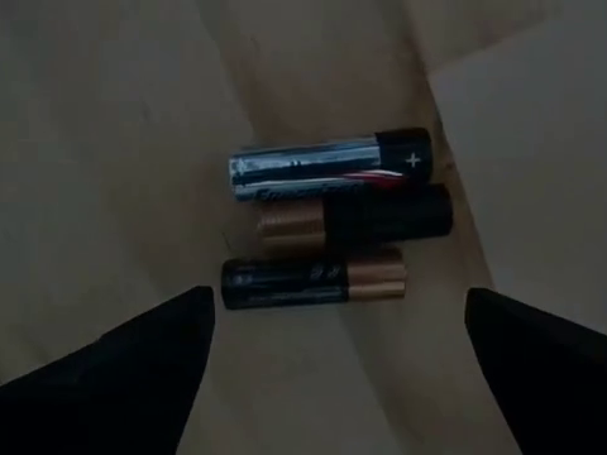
### Tell me how long the small cylindrical black-and-silver battery located at (383, 159) is, end to end.
About 4.8 centimeters.

### Judging by the image, how wide do you think the small cylindrical black-and-silver battery located at (383, 159) is?
About 1.2 centimeters.

### Tell me the distance from the camera to the small cylindrical black-and-silver battery located at (383, 159).
About 9.7 centimeters.

